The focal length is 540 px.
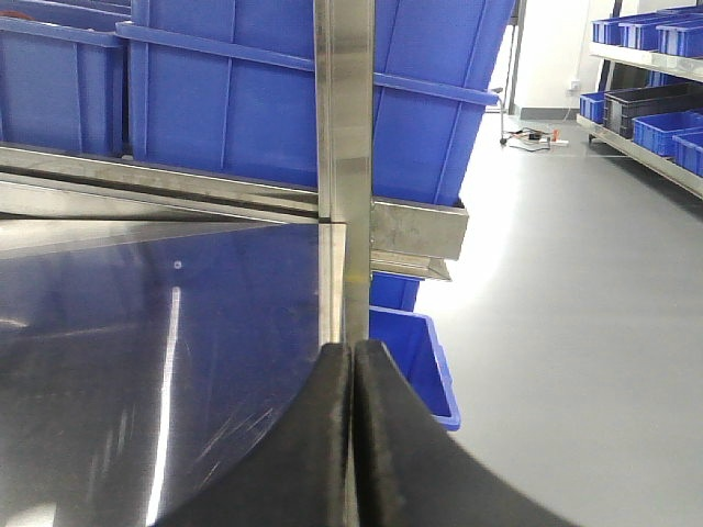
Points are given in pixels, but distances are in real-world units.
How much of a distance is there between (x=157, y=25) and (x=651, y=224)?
2.839 metres

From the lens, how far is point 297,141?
0.720 m

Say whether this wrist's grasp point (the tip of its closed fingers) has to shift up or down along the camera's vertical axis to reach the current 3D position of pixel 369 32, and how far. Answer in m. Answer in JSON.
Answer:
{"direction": "up", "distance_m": 0.254}

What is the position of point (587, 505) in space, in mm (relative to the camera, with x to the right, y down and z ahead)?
(545, 605, 1273)

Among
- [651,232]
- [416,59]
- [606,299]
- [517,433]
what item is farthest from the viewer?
[651,232]

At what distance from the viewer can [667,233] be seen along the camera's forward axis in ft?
9.040

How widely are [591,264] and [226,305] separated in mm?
2298

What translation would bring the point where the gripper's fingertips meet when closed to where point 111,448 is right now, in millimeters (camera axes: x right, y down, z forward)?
(-137, 87, 193)

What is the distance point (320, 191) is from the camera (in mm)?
658

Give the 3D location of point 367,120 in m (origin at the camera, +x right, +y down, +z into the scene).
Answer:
(0.018, -0.141, 0.615)

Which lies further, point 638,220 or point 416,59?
point 638,220

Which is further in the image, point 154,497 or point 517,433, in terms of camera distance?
point 517,433

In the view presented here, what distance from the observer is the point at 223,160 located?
73.3 centimetres

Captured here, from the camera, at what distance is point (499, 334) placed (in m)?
1.934

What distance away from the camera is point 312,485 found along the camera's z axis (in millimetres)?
66

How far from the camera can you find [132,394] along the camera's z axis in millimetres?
358

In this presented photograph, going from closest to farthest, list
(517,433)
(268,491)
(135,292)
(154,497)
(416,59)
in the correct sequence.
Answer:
(268,491) < (154,497) < (135,292) < (416,59) < (517,433)

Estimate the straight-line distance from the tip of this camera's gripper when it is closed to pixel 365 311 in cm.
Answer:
60.2

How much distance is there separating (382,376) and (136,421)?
286mm

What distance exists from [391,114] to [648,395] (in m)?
1.384

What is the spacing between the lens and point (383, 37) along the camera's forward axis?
0.667 m

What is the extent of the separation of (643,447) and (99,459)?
4.944 feet

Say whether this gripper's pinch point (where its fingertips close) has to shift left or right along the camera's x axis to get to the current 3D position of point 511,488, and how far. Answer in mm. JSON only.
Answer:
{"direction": "right", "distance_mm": 20}

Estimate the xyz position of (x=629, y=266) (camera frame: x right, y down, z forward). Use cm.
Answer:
(123.1, 9.4, 243.1)

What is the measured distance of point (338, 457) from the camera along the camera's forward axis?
0.075 m

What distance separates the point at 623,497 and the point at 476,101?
1.097m

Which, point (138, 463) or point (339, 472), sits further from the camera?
point (138, 463)
